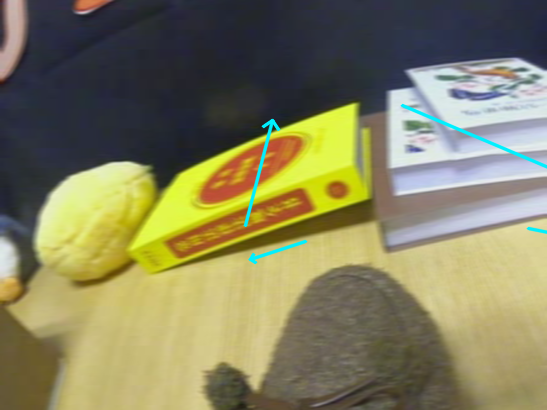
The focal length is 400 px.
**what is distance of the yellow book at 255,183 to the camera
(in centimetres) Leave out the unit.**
40.7

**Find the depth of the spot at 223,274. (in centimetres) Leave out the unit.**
40.0

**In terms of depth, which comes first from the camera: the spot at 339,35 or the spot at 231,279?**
spot at 231,279

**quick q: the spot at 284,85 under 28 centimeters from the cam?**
No

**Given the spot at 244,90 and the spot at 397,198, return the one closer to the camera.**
spot at 397,198

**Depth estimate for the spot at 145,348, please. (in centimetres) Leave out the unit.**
34.4

